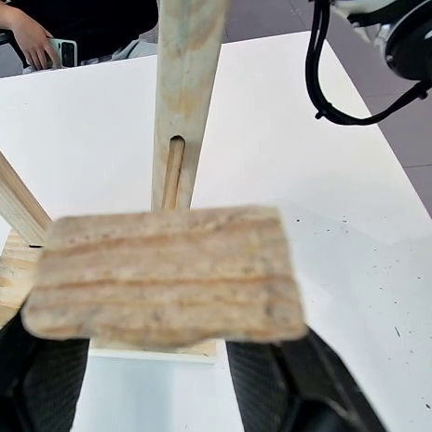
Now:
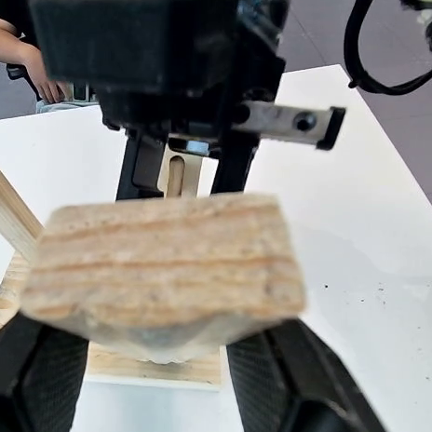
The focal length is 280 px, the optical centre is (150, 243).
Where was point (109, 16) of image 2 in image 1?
out of view
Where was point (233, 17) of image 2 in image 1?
out of view
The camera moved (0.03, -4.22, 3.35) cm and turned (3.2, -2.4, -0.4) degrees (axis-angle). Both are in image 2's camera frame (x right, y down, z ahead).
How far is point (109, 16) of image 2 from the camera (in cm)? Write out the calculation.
Match in image 1: out of view, so can't triangulate
Depth ≈ 6.3 cm
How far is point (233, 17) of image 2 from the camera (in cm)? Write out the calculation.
Match in image 1: out of view, so can't triangulate
Depth ≈ 8.3 cm
